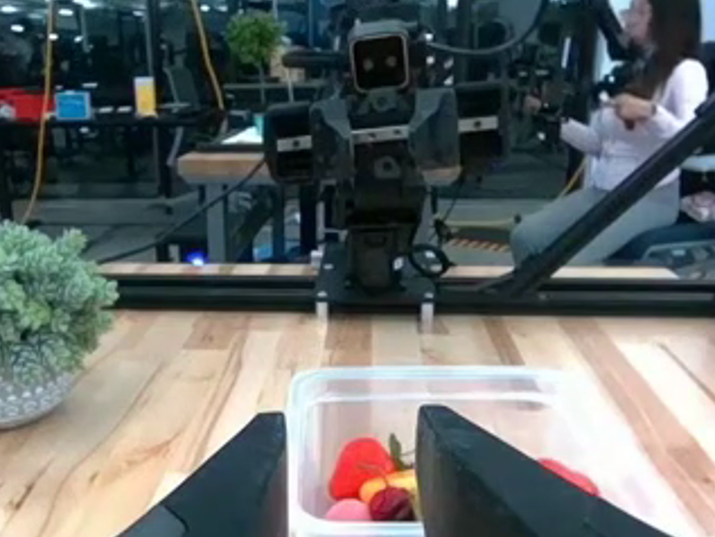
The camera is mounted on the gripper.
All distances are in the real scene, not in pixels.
Euclidean distance the spot at (339,346) to the spot at (122,389) = 0.20 m
shallower of the spot at (362,296) and the spot at (122,389) = the spot at (122,389)
the spot at (343,269)–the spot at (174,359) distance = 0.24 m
the spot at (713,355) z distance from camera = 0.67 m
distance the spot at (362,296) to the spot at (713,355) = 0.32 m
